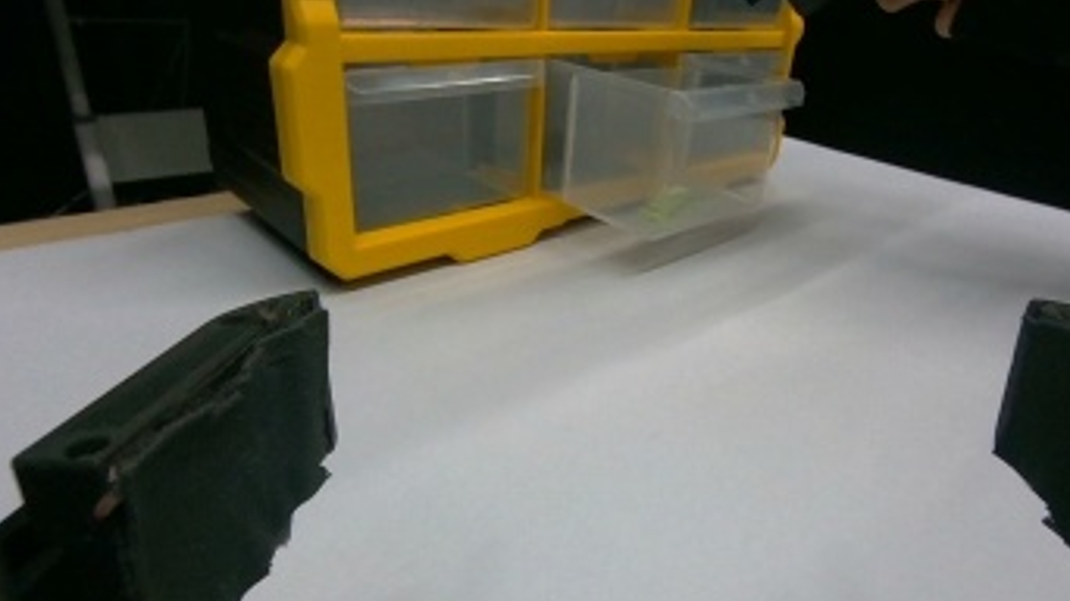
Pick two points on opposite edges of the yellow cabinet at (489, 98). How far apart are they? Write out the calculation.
Actual size ≈ 33.9 cm
Endpoints: (204, 98), (799, 98)
Size in pixels = 799 − 204 = 595 px
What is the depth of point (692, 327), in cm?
33.7
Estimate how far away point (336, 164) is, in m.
0.306
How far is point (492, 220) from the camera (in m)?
0.381
